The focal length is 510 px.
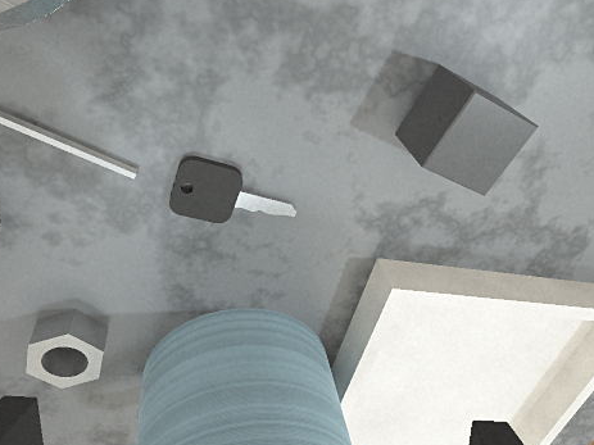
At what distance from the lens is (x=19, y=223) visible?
171 millimetres

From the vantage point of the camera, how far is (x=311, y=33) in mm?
154

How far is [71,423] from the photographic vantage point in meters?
0.228

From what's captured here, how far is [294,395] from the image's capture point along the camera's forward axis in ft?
0.582

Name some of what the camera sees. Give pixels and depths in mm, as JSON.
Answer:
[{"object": "tray", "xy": [466, 376], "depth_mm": 253}, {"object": "nut", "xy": [67, 361], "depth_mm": 200}, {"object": "mug", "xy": [235, 437], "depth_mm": 158}, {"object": "key", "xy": [218, 193], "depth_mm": 174}, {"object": "cube", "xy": [463, 131], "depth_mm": 150}]

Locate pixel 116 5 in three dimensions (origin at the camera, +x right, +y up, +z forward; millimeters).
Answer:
(-50, 60, 141)

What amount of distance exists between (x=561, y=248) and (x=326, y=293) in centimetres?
10.4

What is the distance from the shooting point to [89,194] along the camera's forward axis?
6.68 inches

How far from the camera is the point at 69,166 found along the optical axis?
0.536 ft

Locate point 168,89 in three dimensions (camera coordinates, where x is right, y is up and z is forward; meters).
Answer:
(-0.039, 0.041, 0.155)

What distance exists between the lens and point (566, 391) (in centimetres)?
25.8

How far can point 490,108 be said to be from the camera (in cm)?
14.7
